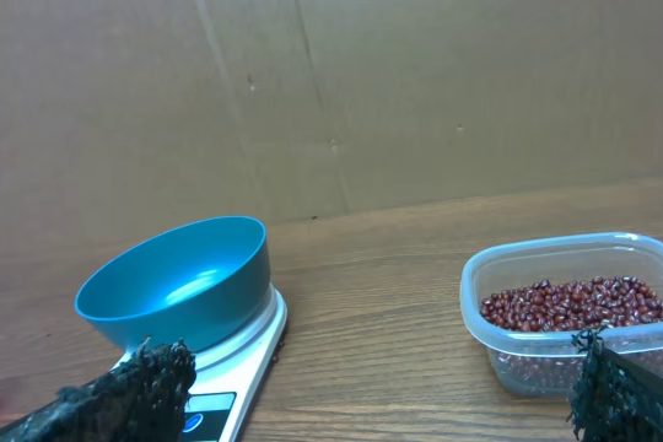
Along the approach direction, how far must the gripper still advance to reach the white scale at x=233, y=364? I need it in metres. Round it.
Roughly 0.19 m.
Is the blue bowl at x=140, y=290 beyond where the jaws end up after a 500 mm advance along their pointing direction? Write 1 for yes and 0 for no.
0
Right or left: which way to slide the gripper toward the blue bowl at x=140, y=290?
I'm going with left.
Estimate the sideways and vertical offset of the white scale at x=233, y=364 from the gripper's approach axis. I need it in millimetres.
You'd move 136 mm to the left and 185 mm down.
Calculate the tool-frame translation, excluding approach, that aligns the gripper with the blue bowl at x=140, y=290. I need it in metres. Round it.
The alignment correction needed for the blue bowl at x=140, y=290 in the tool frame is 0.26 m to the left and 0.16 m down.
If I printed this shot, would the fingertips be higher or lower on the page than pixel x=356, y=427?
In the shot, the fingertips appear higher than pixel x=356, y=427.
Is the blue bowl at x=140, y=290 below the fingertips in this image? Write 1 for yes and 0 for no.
0.
